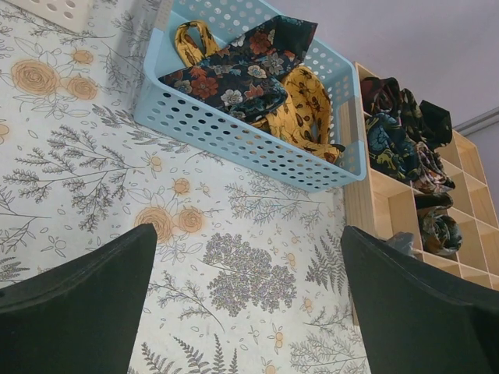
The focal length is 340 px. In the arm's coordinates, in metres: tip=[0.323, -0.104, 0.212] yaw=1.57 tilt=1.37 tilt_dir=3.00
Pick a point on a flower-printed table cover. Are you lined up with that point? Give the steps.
Flower-printed table cover: at (50, 174)
Where the gripper would land, going straight down: (124, 292)
Gap right in the picture ≈ -0.083 m
Gap up in the picture ≈ 0.094 m
Picture right, in the arm's axes = (cos(yaw), sin(yaw)) = (cos(1.57), sin(1.57)) = (0.001, 1.000)
Picture up, in the arm's axes = (-sin(yaw), cos(yaw)) = (-1.000, 0.001)
Move = gap right × picture right + gap up × picture up = -0.083 × (0.001, 1.000) + 0.094 × (-1.000, 0.001) = (-0.094, -0.083) m
Goal = tip + move = (0.323, -0.104) + (-0.094, -0.083) = (0.229, -0.187) m
Distance to move = √((-0.094)² + (-0.083)²) = 0.125 m
Lined up (within 0.02 m)? 0.125 ≥ 0.02, so no
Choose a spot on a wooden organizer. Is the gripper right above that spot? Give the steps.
Wooden organizer: at (366, 213)
Where the gripper would land, going straight down: (124, 292)
Gap right in the picture ≈ 0.309 m
Gap up in the picture ≈ 0.135 m
Picture right, in the arm's axes = (cos(yaw), sin(yaw)) = (cos(1.57), sin(1.57)) = (0.001, 1.000)
Picture up, in the arm's axes = (-sin(yaw), cos(yaw)) = (-1.000, 0.001)
Move = gap right × picture right + gap up × picture up = 0.309 × (0.001, 1.000) + 0.135 × (-1.000, 0.001) = (-0.135, 0.309) m
Goal = tip + move = (0.323, -0.104) + (-0.135, 0.309) = (0.188, 0.205) m
Distance to move = √((-0.135)² + 0.309²) = 0.337 m
Lined up (within 0.02 m)? 0.337 ≥ 0.02, so no
